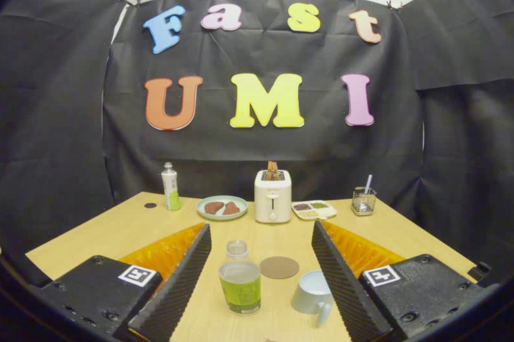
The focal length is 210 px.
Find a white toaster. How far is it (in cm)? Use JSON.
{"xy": [272, 190], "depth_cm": 65.0}
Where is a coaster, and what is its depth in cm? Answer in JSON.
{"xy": [277, 267], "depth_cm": 39.7}
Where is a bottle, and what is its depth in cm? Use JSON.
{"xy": [238, 271], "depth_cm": 20.7}
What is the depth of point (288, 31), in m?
0.95
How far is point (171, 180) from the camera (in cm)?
73.8
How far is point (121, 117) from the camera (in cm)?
91.6
